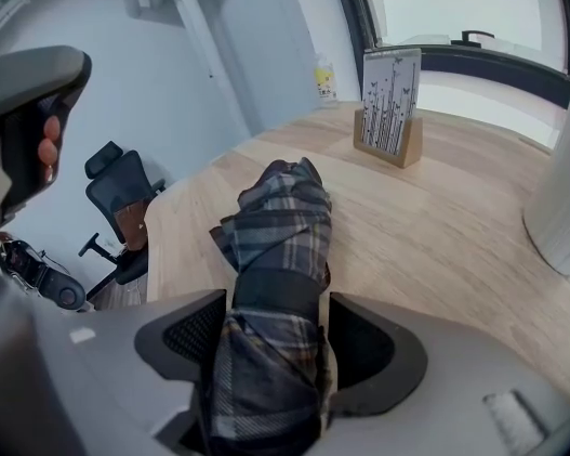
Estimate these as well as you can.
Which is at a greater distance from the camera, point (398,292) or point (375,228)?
Point (375,228)
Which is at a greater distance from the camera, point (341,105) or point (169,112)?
Point (169,112)
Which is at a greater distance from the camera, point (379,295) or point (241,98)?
Point (241,98)
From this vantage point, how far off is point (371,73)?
Around 0.153 meters
